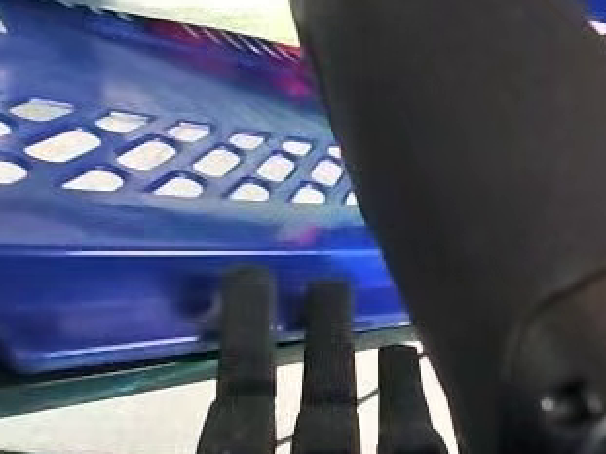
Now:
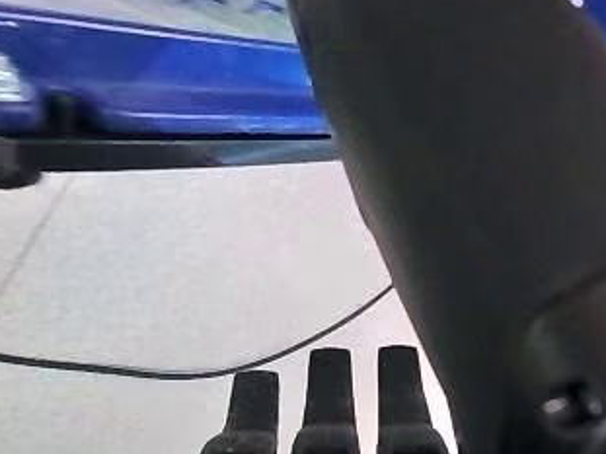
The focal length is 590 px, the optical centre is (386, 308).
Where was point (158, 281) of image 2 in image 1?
hidden
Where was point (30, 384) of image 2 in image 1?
out of view
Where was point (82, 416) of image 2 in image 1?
out of view
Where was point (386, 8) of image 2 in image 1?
on the gripper
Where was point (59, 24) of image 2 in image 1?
out of view
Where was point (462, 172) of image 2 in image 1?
on the gripper
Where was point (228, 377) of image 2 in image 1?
out of view
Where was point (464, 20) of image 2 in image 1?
on the gripper
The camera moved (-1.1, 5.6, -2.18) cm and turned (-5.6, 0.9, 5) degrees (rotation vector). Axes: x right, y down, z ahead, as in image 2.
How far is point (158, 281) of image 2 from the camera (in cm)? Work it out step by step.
In image 1: hidden, so can't triangulate
Estimated depth ≈ 60.9 cm
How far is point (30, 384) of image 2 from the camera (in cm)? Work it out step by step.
In image 1: out of view, so can't triangulate
Estimated depth ≈ 57.5 cm
